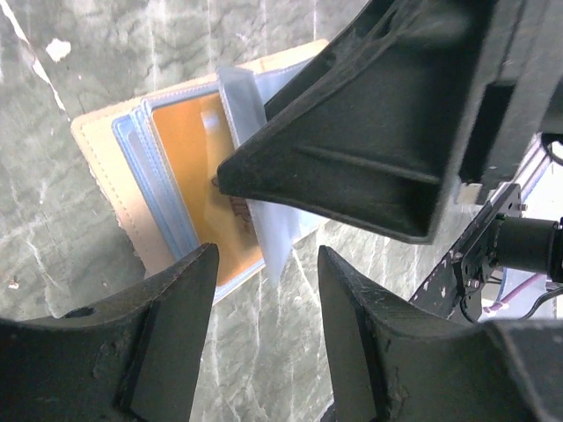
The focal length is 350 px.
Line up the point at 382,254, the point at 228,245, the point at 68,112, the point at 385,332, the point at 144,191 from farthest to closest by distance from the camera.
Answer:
1. the point at 382,254
2. the point at 228,245
3. the point at 144,191
4. the point at 68,112
5. the point at 385,332

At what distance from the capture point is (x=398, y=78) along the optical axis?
0.316 ft

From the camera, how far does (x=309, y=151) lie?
0.116m

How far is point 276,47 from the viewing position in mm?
193

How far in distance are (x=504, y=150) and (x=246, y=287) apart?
0.455 ft

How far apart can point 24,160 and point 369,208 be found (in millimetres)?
125

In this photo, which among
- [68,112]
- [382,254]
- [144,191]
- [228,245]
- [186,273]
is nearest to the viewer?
[186,273]

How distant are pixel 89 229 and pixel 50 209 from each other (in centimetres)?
1.6

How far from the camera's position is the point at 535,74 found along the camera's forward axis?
0.090 metres

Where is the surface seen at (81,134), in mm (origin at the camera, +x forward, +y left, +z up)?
(134, 78, 31)

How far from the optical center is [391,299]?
8.9 centimetres

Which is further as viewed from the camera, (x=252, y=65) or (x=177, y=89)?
(x=252, y=65)

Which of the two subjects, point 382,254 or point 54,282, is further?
point 382,254

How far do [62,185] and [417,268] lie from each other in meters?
0.289

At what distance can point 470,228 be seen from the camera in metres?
0.393

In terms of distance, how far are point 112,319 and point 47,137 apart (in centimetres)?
9.7

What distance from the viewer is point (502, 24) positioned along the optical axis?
73 mm

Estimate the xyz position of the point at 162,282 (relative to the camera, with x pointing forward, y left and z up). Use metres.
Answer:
(0.096, 0.033, -0.019)

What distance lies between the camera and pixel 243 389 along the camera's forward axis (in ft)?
0.650

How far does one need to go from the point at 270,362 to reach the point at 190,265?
0.123m

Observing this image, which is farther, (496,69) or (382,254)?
(382,254)

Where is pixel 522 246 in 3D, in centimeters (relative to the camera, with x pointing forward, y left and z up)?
(38.1, -27.0, -3.7)

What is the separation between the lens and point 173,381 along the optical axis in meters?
0.093
